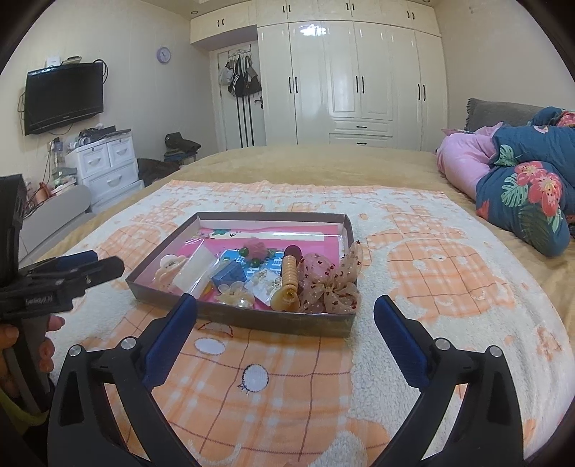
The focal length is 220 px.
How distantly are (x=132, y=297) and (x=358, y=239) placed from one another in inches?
15.10

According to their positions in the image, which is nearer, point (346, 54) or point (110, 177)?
point (110, 177)

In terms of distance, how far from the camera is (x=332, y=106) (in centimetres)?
227.7

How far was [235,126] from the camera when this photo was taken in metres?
3.11

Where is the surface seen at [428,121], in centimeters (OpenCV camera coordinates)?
(177.7, -143.2, 204.3)

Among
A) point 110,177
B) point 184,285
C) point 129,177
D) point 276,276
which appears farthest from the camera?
point 129,177

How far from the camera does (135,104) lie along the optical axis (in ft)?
5.08

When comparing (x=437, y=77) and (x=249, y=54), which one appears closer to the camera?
(x=437, y=77)

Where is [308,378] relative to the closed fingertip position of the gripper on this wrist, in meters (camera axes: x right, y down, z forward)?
(0.021, 0.095, 0.043)

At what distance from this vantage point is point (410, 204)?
1.642 feet

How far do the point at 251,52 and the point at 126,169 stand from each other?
99.75 inches

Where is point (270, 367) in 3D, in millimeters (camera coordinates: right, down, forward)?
(-15, 127, 185)

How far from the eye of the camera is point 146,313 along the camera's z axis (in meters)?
0.24

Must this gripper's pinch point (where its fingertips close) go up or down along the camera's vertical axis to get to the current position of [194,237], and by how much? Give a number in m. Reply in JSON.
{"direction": "up", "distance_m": 0.034}

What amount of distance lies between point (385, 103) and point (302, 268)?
8.897 ft

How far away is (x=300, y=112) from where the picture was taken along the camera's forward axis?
2383 mm

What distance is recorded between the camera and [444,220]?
1.358ft

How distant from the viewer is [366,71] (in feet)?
6.37

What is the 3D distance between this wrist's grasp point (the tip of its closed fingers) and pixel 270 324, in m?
0.10

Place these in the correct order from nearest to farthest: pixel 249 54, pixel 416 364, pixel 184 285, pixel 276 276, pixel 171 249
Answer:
pixel 416 364 → pixel 184 285 → pixel 276 276 → pixel 171 249 → pixel 249 54

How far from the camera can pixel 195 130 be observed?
2.67 metres

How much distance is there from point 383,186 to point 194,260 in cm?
59.2

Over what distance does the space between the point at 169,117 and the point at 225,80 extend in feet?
3.91

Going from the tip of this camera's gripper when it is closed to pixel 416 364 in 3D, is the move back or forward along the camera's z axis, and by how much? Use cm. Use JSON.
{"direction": "back", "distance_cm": 6.8}

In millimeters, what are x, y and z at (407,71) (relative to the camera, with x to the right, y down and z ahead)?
(1479, -1992, 1794)

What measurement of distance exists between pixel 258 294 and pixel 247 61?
3501mm

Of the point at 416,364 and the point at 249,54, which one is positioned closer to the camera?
the point at 416,364
